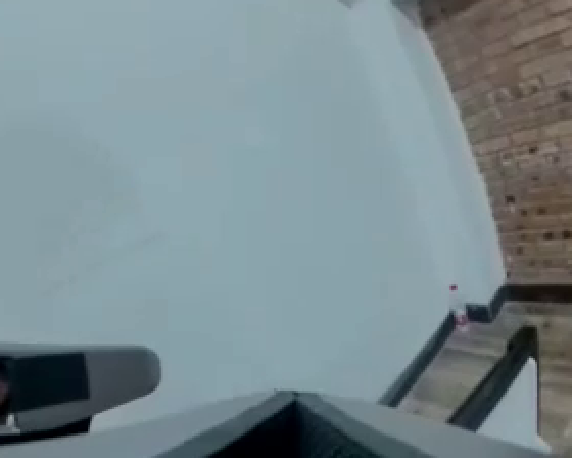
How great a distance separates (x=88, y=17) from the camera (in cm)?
58.0

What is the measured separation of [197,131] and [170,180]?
142 millimetres

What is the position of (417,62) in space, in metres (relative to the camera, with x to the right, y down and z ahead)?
(0.496, -0.641, 1.042)

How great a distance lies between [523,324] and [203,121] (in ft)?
4.636

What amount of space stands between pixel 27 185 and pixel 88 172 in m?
0.125

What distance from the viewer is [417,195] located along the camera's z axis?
1207 millimetres

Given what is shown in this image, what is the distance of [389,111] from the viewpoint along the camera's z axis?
1149mm

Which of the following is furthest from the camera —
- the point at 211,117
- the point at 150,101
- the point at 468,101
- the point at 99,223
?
the point at 468,101

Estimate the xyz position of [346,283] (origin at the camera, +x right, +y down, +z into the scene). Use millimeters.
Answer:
(187, 169, 935)

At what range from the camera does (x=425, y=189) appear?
1168mm

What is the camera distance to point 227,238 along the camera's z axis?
737 mm

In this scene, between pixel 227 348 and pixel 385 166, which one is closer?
pixel 227 348

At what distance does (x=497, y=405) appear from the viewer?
0.416 m

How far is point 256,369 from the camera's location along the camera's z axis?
73.5 centimetres

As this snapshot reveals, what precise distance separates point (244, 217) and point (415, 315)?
799mm

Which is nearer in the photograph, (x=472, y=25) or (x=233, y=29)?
(x=233, y=29)

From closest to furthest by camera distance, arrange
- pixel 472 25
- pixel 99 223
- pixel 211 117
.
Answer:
pixel 99 223 → pixel 211 117 → pixel 472 25

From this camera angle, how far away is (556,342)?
0.892m

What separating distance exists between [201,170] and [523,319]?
1.378 metres

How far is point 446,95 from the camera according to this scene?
111.6 cm

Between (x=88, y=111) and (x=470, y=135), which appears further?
(x=470, y=135)

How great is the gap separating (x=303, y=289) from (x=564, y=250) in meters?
1.118

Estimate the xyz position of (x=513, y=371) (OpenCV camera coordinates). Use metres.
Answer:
(0.410, 0.255, 0.444)
